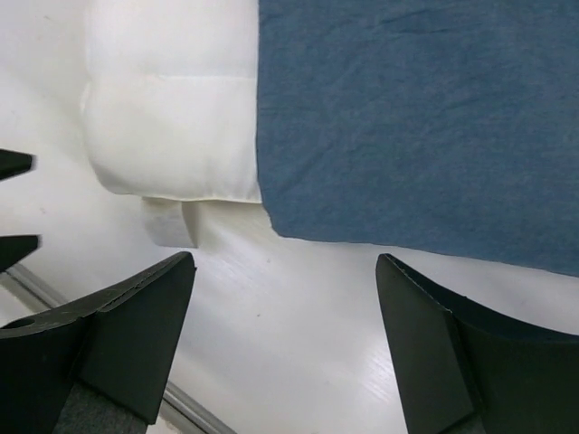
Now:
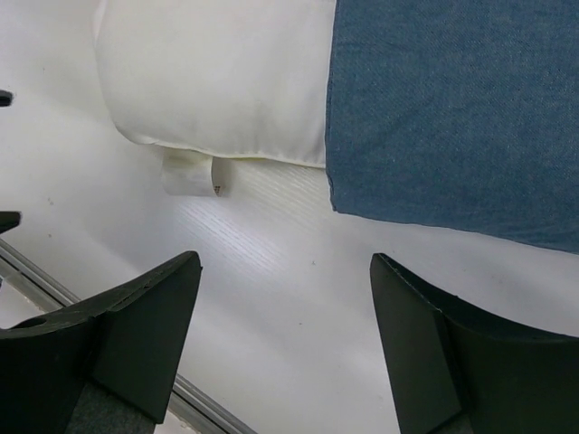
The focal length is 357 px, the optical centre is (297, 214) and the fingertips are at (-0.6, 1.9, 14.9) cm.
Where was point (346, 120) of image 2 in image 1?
[271, 165]
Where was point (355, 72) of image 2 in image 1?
[274, 129]
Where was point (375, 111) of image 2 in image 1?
[292, 156]
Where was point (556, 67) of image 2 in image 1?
[415, 117]
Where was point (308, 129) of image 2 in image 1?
[246, 174]
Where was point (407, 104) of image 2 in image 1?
[314, 149]
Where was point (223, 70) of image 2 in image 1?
[181, 130]
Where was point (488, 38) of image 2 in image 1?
[366, 99]
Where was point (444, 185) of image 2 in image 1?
[351, 209]
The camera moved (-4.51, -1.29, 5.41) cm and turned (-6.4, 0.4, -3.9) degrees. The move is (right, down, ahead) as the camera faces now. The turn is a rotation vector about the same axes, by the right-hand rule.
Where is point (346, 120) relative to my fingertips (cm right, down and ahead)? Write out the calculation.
Same point in image 1: (271, 165)
Lens distortion: small
Corrected for the turn = (271, 165) rotated by (6.4, -0.4, 3.9) degrees = (273, 122)
Disparity in x = 273 − 346 = -73 px
Pixels from centre = 273 − 297 = -24 px
Depth = (focal length × move right − pixels from centre × move ahead) ÷ disparity = (357 × (-4.51) − (-24) × 5.41) ÷ (-73) = (-1610.07 − (-129.84)) ÷ (-73) = -1480.23 ÷ (-73) = 20.3 cm
Right of the camera = (x − centre x) × depth ÷ focal length = (346 − 297) × 20.3 ÷ 357 = 2.8 cm
Down from the camera = (y − centre y) × depth ÷ focal length = (120 − 214) × 20.3 ÷ 357 = -5.3 cm
From the fingertips = (right, down, depth) − fingertips = (2.8, -5.3, 20.3) − (-0.6, 1.9, 14.9) = (3.4, -7.2, 5.4) cm
Between the fingers? no
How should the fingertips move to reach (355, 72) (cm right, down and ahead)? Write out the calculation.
Same point in image 1: (274, 129)
Lens distortion: small
Corrected for the turn = (274, 129) rotated by (6.4, -0.4, 3.9) degrees = (278, 84)
Disparity in x = 278 − 355 = -77 px
Pixels from centre = 278 − 297 = -19 px
Depth = (focal length × move right − pixels from centre × move ahead) ÷ disparity = (357 × (-4.51) − (-19) × 5.41) ÷ (-77) = (-1610.07 − (-102.79)) ÷ (-77) = -1507.28 ÷ (-77) = 19.6 cm
Right of the camera = (x − centre x) × depth ÷ focal length = (355 − 297) × 19.6 ÷ 357 = 3.2 cm
Down from the camera = (y − centre y) × depth ÷ focal length = (72 − 214) × 19.6 ÷ 357 = -7.8 cm
From the fingertips = (right, down, depth) − fingertips = (3.2, -7.8, 19.6) − (-0.6, 1.9, 14.9) = (3.8, -9.7, 4.7) cm
Between the fingers? no
